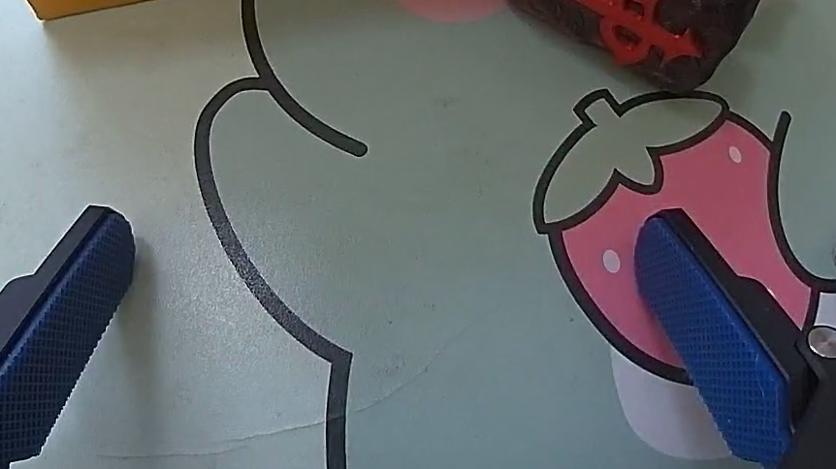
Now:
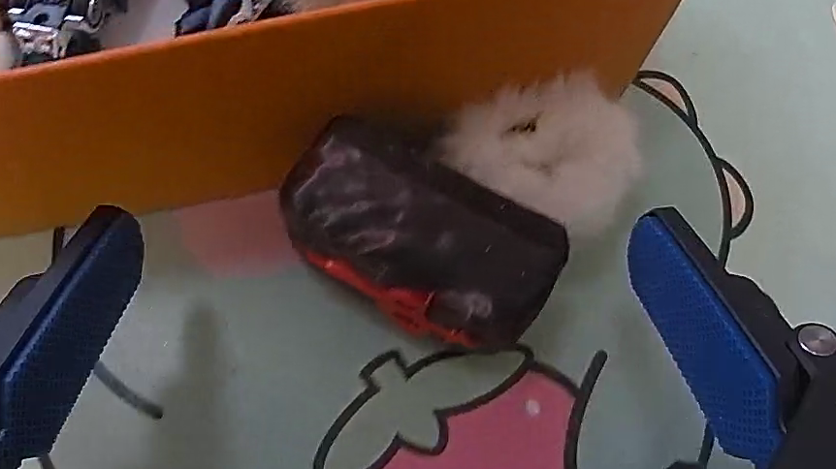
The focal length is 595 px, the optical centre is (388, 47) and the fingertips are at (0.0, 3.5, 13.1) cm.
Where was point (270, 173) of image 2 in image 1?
out of view
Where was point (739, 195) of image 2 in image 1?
out of view
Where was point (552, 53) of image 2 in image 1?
out of view
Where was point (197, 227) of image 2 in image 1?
out of view
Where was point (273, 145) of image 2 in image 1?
out of view
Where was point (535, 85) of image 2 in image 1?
out of view
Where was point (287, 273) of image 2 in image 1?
[495, 17]
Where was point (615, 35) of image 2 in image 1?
out of view
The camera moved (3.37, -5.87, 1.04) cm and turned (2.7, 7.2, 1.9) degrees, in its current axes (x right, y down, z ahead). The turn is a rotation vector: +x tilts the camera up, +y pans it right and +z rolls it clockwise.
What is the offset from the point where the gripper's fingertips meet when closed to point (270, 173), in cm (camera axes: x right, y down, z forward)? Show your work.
In image 1: out of view, so can't triangulate
Depth ≈ 15.0 cm
Right of the camera ≈ -3.1 cm
Down from the camera ≈ 3.3 cm
From the fingertips = (right, down, depth) − fingertips = (-3.1, 3.3, 15.0) − (0.0, 3.5, 13.1) = (-3.1, -0.2, 1.9) cm
If I closed now, would that point be between the fingertips? no
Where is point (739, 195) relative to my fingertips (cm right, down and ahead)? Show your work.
In image 1: out of view, so can't triangulate
Depth ≈ 16.6 cm
Right of the camera ≈ 11.5 cm
Down from the camera ≈ 4.8 cm
From the fingertips = (right, down, depth) − fingertips = (11.5, 4.8, 16.6) − (0.0, 3.5, 13.1) = (11.5, 1.3, 3.5) cm
If I closed now, would that point be between the fingertips? no
